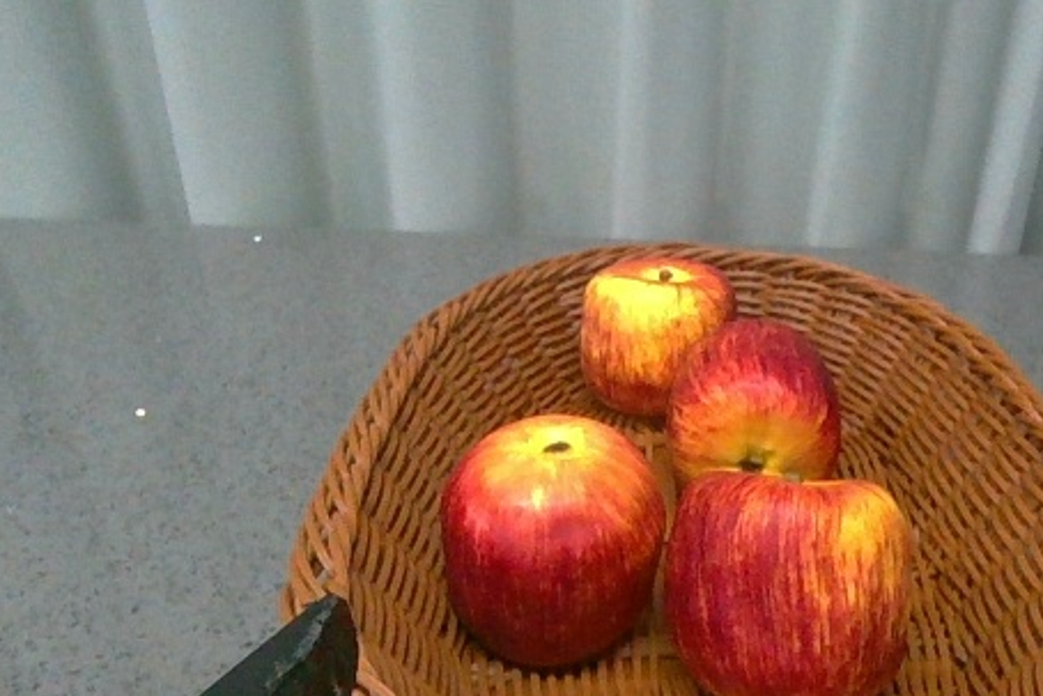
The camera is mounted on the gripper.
Find the true width of the gripped apple seen at <554, 501>.

0.064 metres

camera to the gripped apple seen at <554, 501> distance pls

0.256 metres

